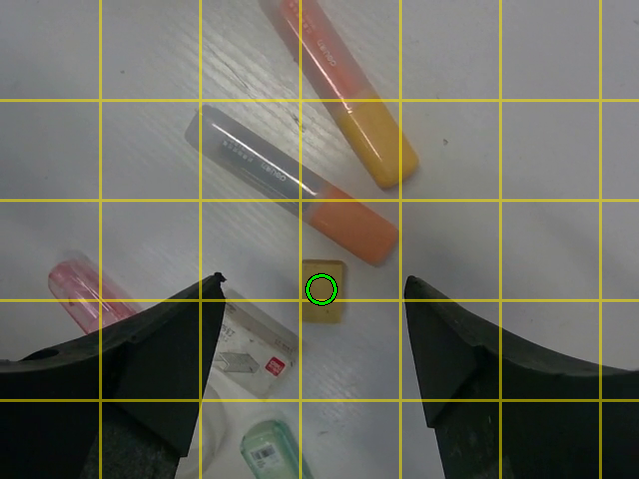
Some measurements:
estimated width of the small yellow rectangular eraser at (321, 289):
2.3 cm.
